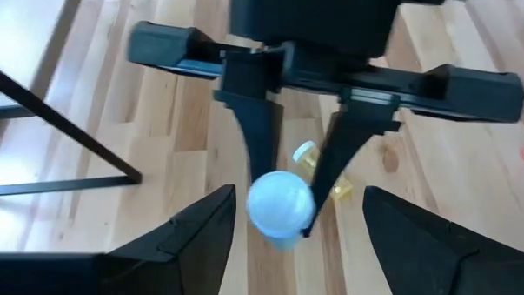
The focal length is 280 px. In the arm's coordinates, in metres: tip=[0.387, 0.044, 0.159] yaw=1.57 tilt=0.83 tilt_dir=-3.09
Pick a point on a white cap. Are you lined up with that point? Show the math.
White cap: at (281, 204)
Spot straight below the gripper: (305, 199)
Error right in the picture ≈ -0.009 m
Error up in the picture ≈ -0.003 m
Picture right, in the arm's axes = (cos(yaw), sin(yaw)) = (cos(1.57), sin(1.57)) = (0.001, 1.000)
Picture up, in the arm's axes = (-sin(yaw), cos(yaw)) = (-1.000, 0.001)
Move = error right · picture right + error up · picture up = -0.009 · (0.001, 1.000) + (-0.003) · (-1.000, 0.001) = (0.003, -0.009) m
New position = tip + move = (0.387, 0.044) + (0.003, -0.009) = (0.390, 0.035) m
Length of the move = √(0.003² + (-0.009)²) = 0.009 m
Lined up (within 0.02 m)? 0.009 < 0.02, so yes
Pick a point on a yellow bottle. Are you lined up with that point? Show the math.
Yellow bottle: at (306, 155)
Spot straight below the gripper: (305, 199)
Error right in the picture ≈ 0.006 m
Error up in the picture ≈ 0.093 m
Picture right, in the arm's axes = (cos(yaw), sin(yaw)) = (cos(1.57), sin(1.57)) = (0.001, 1.000)
Picture up, in the arm's axes = (-sin(yaw), cos(yaw)) = (-1.000, 0.001)
Move = error right · picture right + error up · picture up = 0.006 · (0.001, 1.000) + 0.093 · (-1.000, 0.001) = (-0.093, 0.006) m
New position = tip + move = (0.387, 0.044) + (-0.093, 0.006) = (0.294, 0.050) m
Length of the move = √((-0.093)² + 0.006²) = 0.093 m
Lined up (within 0.02 m)? 0.093 ≥ 0.02, so no
